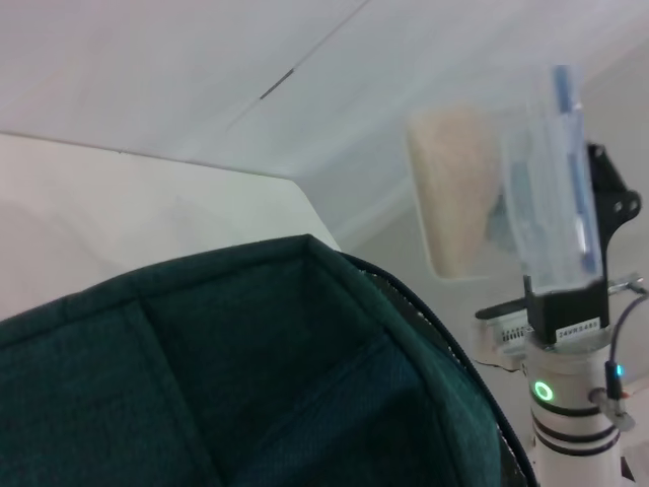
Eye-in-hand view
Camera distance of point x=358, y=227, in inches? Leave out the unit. 58.3
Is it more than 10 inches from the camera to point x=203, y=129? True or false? true
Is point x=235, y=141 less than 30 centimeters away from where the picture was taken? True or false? false
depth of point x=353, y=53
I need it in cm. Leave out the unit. 62.6
